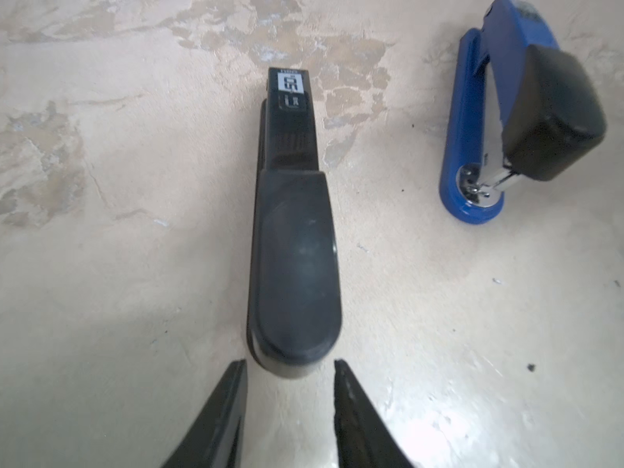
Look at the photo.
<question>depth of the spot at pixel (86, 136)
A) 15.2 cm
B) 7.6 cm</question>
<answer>A) 15.2 cm</answer>
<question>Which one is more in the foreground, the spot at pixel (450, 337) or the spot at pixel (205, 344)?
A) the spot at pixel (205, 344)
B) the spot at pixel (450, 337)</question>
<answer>A) the spot at pixel (205, 344)</answer>
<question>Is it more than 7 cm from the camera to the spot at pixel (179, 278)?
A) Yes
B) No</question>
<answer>A) Yes</answer>
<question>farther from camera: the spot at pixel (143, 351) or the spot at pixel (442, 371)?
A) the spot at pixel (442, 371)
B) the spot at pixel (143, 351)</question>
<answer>A) the spot at pixel (442, 371)</answer>
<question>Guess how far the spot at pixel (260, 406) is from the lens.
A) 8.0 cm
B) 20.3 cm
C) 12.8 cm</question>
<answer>C) 12.8 cm</answer>
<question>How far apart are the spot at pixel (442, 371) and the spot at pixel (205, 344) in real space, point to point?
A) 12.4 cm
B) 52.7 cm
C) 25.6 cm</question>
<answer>A) 12.4 cm</answer>
